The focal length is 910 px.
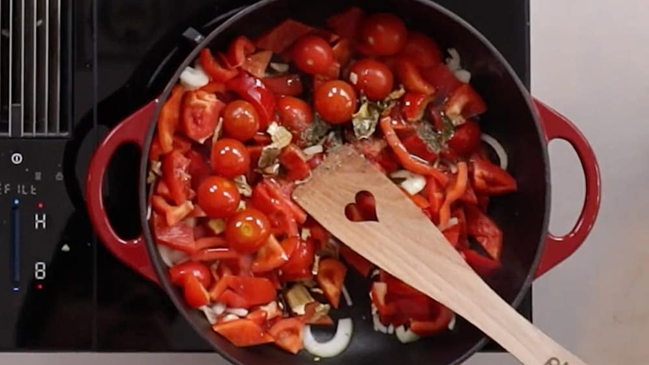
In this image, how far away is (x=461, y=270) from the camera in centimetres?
89

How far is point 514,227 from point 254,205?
28 centimetres

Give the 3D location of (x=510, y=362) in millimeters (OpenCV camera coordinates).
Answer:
(226, 218, 1101)

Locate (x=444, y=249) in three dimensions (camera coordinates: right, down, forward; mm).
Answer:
(119, 66, 894)

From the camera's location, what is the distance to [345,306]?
99 cm

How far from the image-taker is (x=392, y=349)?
98 centimetres

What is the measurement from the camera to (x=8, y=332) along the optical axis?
0.93 metres

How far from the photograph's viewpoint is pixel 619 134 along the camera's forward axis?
1071 millimetres

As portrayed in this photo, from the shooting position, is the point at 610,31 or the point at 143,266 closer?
the point at 143,266

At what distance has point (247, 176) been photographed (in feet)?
3.11

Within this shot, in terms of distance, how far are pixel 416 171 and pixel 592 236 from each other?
268 mm

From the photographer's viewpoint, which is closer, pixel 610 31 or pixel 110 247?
pixel 110 247

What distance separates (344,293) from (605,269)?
33cm

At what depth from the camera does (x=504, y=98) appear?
3.06 feet

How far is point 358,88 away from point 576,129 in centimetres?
23

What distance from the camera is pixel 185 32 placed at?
0.93 m

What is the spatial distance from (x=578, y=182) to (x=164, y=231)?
0.49m

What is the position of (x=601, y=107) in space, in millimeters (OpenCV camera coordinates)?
(327, -89, 1069)

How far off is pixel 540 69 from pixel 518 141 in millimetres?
167

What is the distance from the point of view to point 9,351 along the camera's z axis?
94 centimetres
